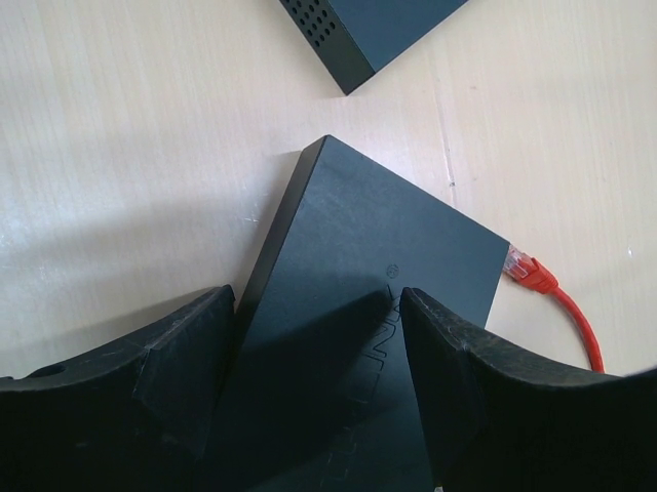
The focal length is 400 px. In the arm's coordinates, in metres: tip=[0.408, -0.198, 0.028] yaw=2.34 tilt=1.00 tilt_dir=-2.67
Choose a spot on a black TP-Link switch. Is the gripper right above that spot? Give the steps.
Black TP-Link switch: at (356, 36)
Going straight down, the gripper lands at: (315, 295)
Error right in the image ≈ 0.013 m
Error up in the image ≈ 0.096 m
Image right, in the arm's axes = (cos(yaw), sin(yaw)) = (cos(2.34), sin(2.34)) = (-0.696, 0.718)
Image up, in the arm's axes = (-sin(yaw), cos(yaw)) = (-0.718, -0.696)
Move = error right × image right + error up × image up = 0.013 × (-0.696, 0.718) + 0.096 × (-0.718, -0.696) = (-0.078, -0.057) m
Goal = tip + move = (0.408, -0.198) + (-0.078, -0.057) = (0.330, -0.255) m
Distance to move = √((-0.078)² + (-0.057)²) = 0.097 m
Lined up (within 0.02 m)? 0.097 ≥ 0.02, so no
